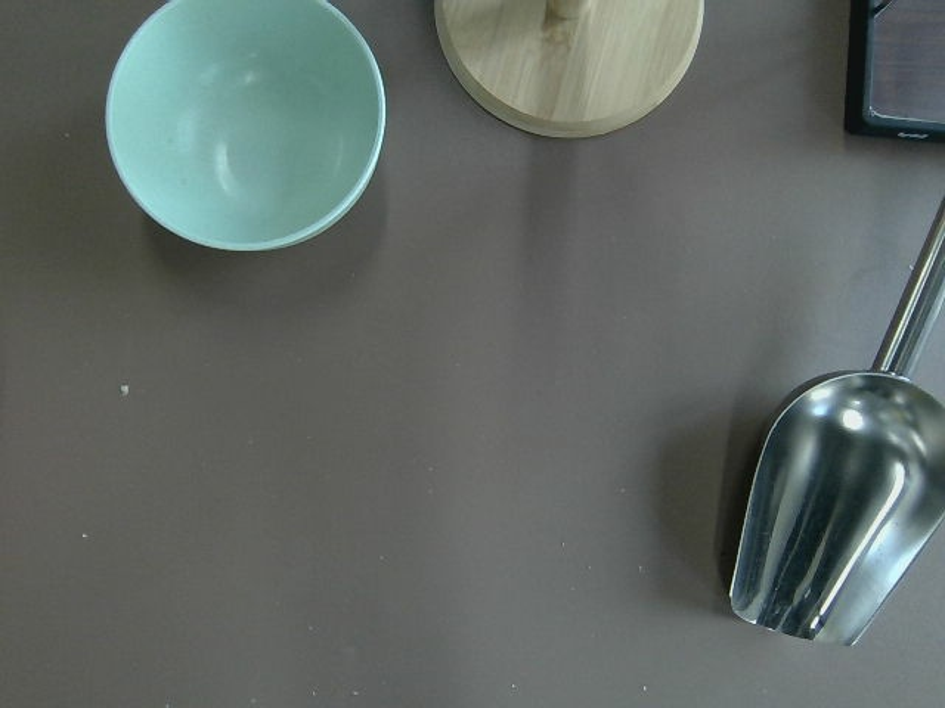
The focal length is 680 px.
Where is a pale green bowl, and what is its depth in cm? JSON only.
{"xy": [242, 118], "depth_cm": 37.3}
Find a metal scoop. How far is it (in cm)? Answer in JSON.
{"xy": [833, 516], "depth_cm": 34.2}
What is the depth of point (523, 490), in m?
0.375
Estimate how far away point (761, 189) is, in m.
0.387
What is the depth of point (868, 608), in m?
0.353
